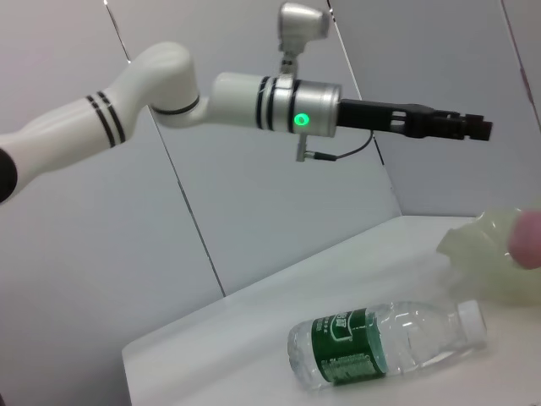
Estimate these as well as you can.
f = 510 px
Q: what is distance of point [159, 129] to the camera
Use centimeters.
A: 92.5 centimeters
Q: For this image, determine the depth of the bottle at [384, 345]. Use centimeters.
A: 46.7 centimeters
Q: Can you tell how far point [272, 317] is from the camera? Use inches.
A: 29.5 inches
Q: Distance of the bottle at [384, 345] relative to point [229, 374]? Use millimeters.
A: 225 millimeters
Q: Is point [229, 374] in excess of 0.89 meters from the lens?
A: No
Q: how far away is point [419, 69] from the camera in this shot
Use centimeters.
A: 84.1 centimeters
